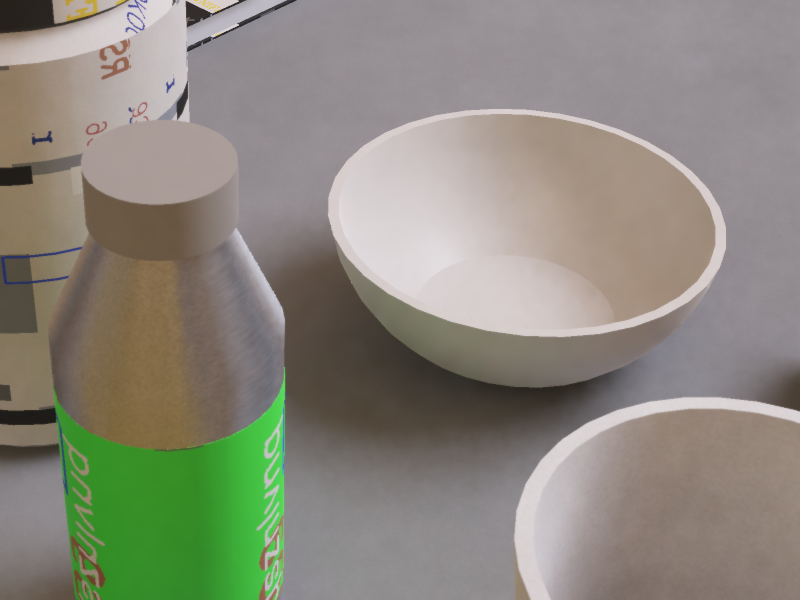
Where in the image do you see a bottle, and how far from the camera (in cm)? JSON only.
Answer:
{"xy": [169, 378], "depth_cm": 32.0}

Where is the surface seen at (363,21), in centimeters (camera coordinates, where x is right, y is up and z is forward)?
(-1.4, 10.9, 64.0)

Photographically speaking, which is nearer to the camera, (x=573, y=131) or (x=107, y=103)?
(x=107, y=103)

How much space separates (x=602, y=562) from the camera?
30.3cm

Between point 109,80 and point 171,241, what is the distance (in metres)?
0.08

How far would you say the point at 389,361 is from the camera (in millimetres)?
476

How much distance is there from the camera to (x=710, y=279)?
0.45 metres

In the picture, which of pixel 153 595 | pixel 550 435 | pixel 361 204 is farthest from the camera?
pixel 361 204

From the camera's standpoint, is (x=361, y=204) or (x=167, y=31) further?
(x=361, y=204)

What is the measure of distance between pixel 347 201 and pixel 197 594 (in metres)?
0.15

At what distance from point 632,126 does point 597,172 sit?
84 millimetres

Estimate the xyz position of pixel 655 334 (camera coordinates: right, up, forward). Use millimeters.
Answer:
(68, -9, 437)

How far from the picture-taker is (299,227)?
52.7 centimetres

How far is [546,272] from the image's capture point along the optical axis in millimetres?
507

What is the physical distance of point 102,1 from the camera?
0.37 m

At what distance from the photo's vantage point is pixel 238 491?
0.34m

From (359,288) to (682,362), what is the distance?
102 mm

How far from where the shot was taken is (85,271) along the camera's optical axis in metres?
0.32
